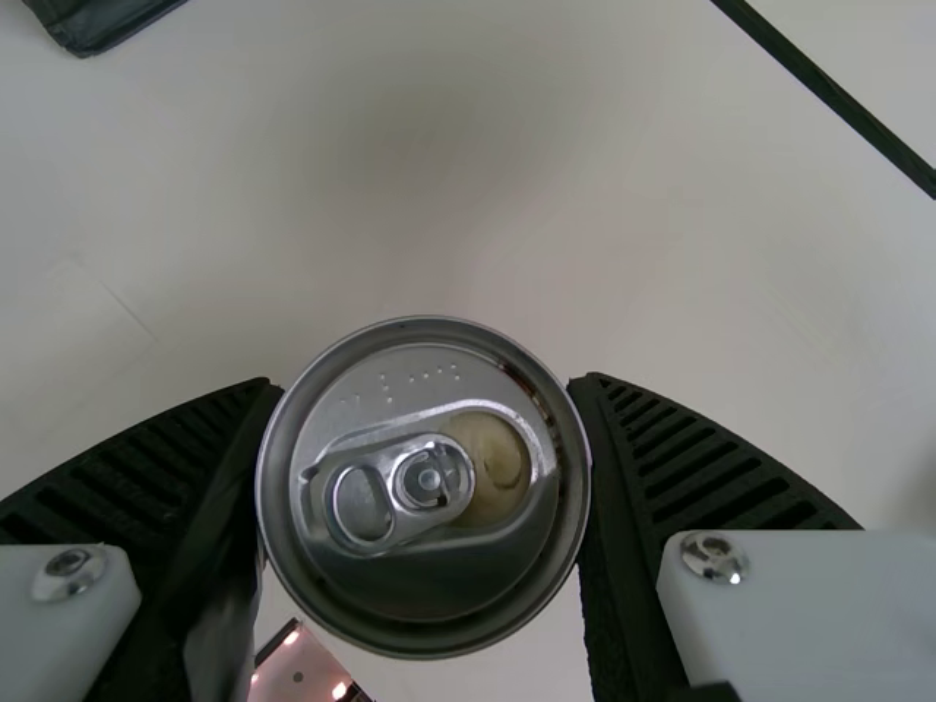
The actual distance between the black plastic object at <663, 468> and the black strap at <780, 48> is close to 328 millimetres.
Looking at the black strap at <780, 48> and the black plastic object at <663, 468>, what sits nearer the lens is the black plastic object.
